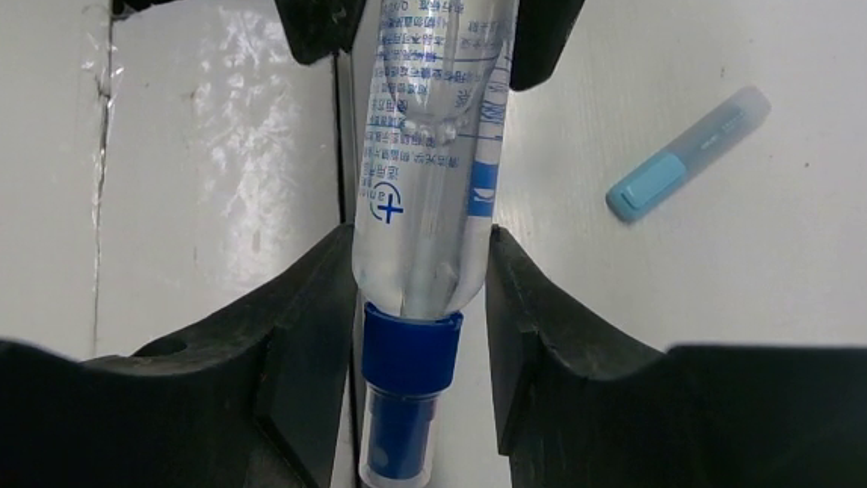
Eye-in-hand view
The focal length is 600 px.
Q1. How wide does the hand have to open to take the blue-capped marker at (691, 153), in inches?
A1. 1.0 inches.

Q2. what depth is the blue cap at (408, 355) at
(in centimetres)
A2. 12.8 centimetres.

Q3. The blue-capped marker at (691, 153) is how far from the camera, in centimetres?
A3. 35.6 centimetres.

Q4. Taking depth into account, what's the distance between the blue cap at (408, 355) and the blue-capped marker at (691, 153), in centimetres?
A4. 28.1 centimetres.

